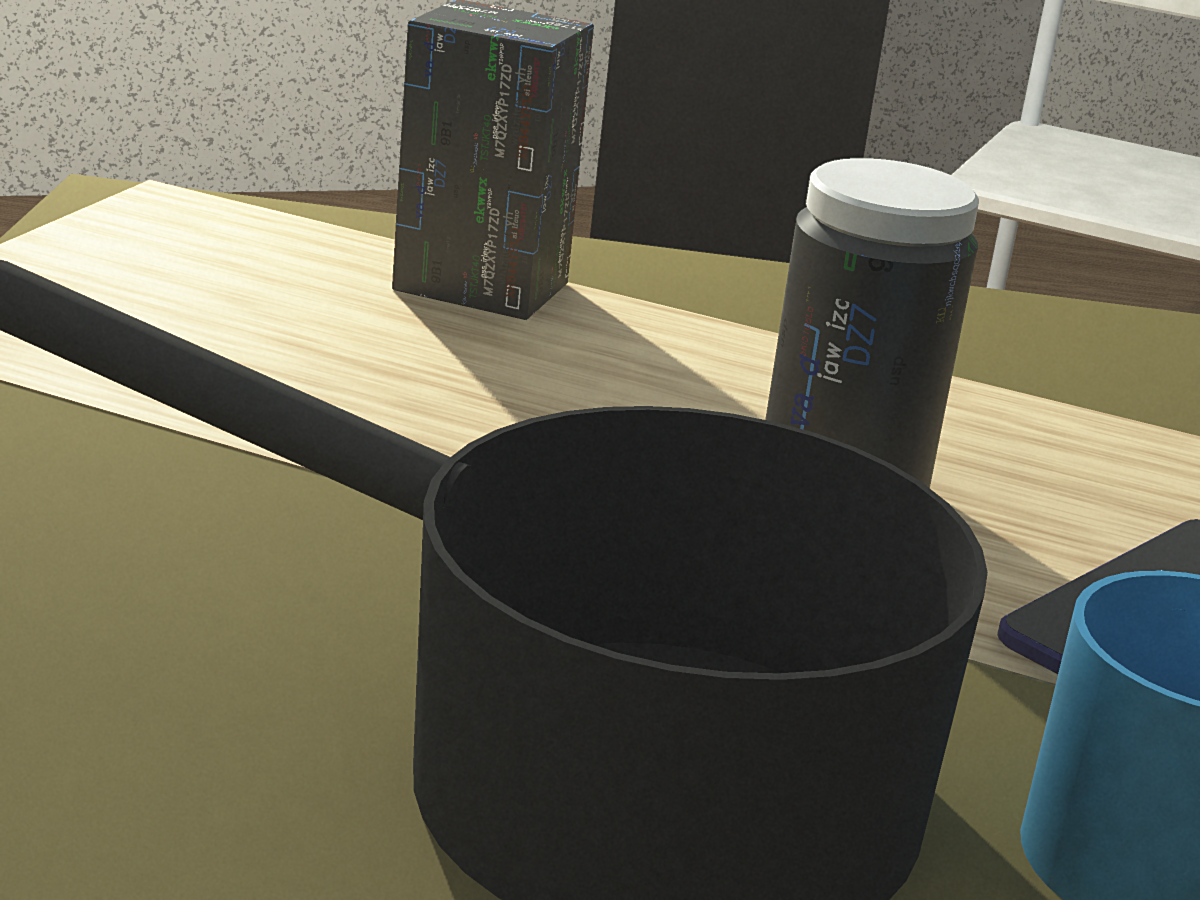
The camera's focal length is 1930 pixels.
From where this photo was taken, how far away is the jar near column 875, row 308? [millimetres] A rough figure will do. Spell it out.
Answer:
Seven hundred fifty-three millimetres
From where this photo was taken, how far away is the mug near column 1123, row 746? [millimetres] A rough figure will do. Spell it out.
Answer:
Five hundred fifty-nine millimetres
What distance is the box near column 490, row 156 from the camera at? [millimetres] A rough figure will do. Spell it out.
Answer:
Nine hundred thirty-six millimetres
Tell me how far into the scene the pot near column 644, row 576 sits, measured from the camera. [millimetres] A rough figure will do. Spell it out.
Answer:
Six hundred eighty millimetres
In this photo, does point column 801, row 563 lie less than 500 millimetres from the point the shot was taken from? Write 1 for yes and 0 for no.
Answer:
0
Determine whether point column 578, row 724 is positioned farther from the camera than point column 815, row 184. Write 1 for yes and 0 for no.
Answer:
0
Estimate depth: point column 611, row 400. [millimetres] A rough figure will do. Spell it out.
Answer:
Eight hundred eighty-eight millimetres
